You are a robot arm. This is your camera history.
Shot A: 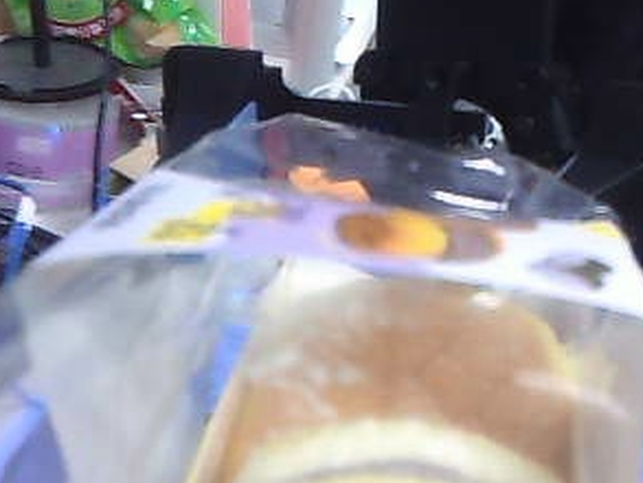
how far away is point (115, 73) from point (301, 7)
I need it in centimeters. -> 27.9 centimeters
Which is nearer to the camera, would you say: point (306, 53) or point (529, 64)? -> point (529, 64)
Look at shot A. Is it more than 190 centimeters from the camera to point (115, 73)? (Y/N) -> N
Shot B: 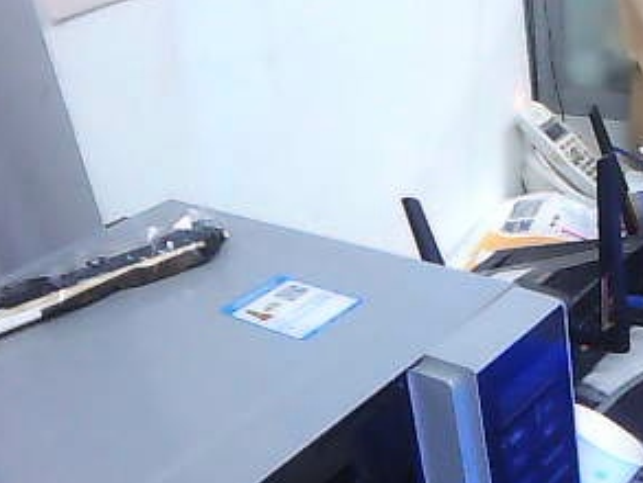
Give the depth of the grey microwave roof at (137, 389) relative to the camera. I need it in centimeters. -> 48.7 centimeters
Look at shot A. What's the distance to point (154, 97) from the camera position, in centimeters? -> 111.1 centimeters
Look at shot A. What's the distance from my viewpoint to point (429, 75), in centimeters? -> 26.9 centimeters
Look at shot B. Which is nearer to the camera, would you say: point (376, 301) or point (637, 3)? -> point (376, 301)
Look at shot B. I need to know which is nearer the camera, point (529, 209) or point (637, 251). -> point (637, 251)
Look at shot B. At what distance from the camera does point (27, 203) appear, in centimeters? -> 86.8 centimeters
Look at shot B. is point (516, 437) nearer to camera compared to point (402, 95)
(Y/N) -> Y
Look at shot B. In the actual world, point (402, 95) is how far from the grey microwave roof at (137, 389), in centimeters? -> 62.6 centimeters
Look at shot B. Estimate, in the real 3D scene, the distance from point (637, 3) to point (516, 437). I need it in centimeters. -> 84.0 centimeters
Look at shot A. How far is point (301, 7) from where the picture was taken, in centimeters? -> 122.7 centimeters
